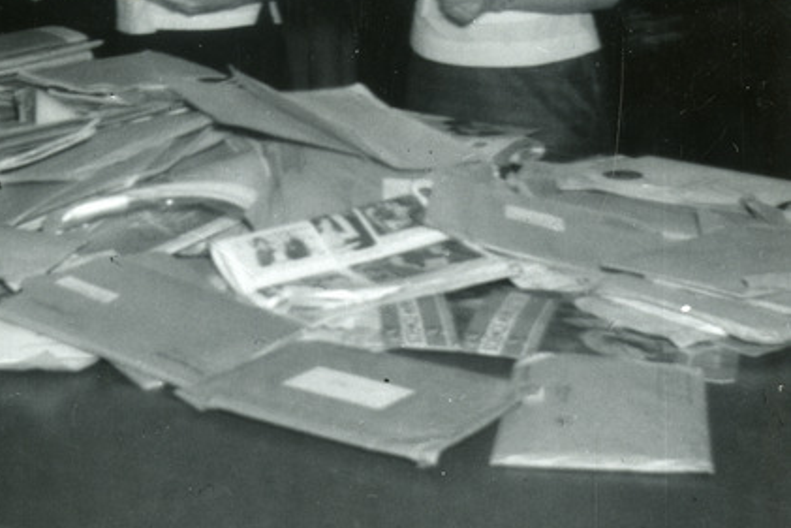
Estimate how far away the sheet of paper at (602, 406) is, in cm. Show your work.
Edge pixels: (498, 423), (710, 433)
Physical span ~ 16.8 cm
Span in the image = sqrt((710 - 498)**2 + (433 - 423)**2) = 212 px
Focal length ~ 1410 px
Distance from the camera = focal length * physical span / span in the image = 1410 * 16.8 / 212 = 111.7 cm
